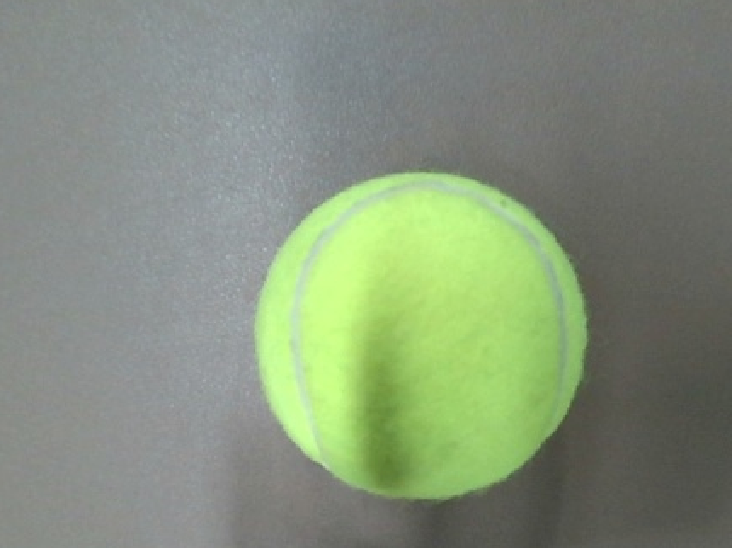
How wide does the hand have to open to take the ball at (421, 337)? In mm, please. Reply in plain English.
From the image, the width of the ball at (421, 337) is estimated at 58 mm.
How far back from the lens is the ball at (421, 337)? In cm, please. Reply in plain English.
The camera sees the ball at (421, 337) at a depth of 11 cm.
